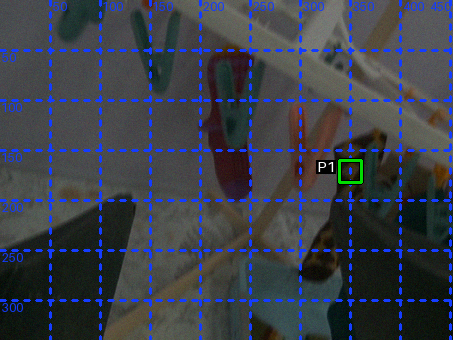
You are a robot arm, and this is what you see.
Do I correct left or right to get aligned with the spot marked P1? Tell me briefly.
Right.
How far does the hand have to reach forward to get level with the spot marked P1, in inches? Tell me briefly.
8.9 inches from the fingertips.
